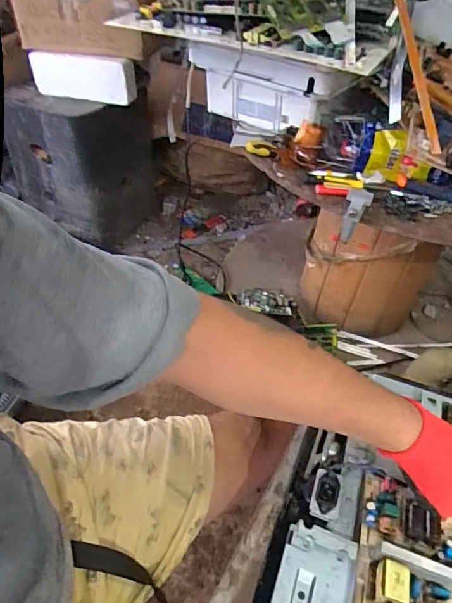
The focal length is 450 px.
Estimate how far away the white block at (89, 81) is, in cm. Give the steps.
Edges: (32, 74), (136, 83)
Actual span ≈ 26.3 cm
Span in the image = √((136 − 32)² + (83 − 74)²) = 104 px
Depth = focal length × actual span / span in the image = 450 × 26.3 / 104 = 113.8 cm
